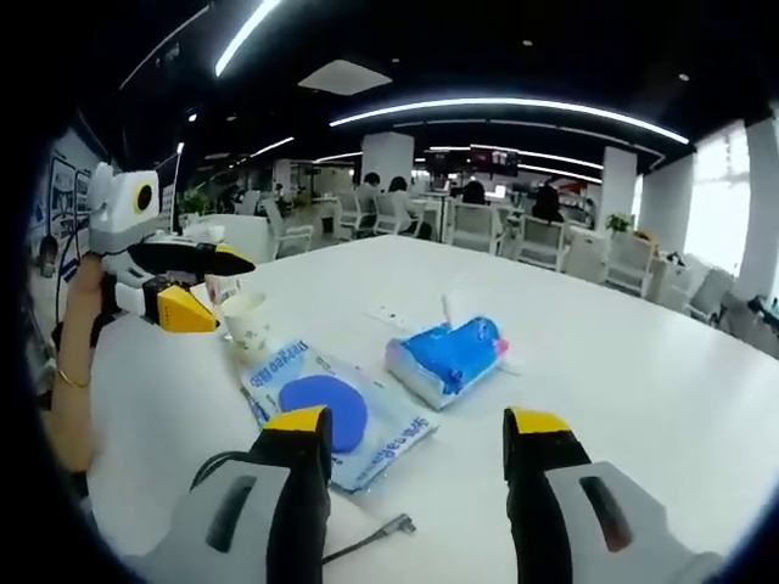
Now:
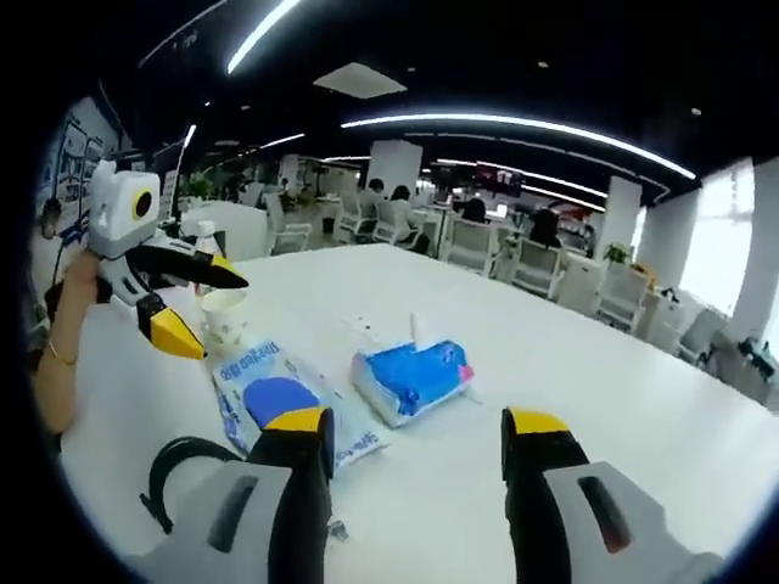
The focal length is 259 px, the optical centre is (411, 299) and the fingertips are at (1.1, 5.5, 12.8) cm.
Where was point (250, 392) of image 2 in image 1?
[284, 395]
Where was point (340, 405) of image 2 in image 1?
[380, 395]
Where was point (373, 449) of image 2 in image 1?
[425, 433]
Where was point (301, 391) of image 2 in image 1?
[338, 385]
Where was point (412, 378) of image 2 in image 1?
[452, 358]
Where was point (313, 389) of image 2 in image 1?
[351, 382]
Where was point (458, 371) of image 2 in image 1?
[493, 346]
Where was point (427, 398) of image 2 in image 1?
[469, 376]
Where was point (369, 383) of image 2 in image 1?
[408, 368]
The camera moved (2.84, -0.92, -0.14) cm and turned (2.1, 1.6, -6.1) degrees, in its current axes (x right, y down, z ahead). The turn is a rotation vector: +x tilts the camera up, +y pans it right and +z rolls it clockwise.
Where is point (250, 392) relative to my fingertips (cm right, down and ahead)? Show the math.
Same point in image 1: (284, 395)
Lens distortion: too large to triangulate
Depth ≈ 24.7 cm
Right of the camera ≈ -19.0 cm
Down from the camera ≈ 11.0 cm
Offset = (right, down, depth) - fingertips = (-19.0, 11.0, 24.7) - (1.1, 5.5, 12.8) = (-20.1, 5.5, 11.9) cm
Between the fingers? no
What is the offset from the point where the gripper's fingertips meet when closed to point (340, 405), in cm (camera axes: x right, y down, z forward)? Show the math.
Same point in image 1: (380, 395)
Lens distortion: too large to triangulate
Depth ≈ 26.4 cm
Right of the camera ≈ -8.0 cm
Down from the camera ≈ 11.9 cm
Offset = (right, down, depth) - fingertips = (-8.0, 11.9, 26.4) - (1.1, 5.5, 12.8) = (-9.1, 6.4, 13.6) cm
Between the fingers? no
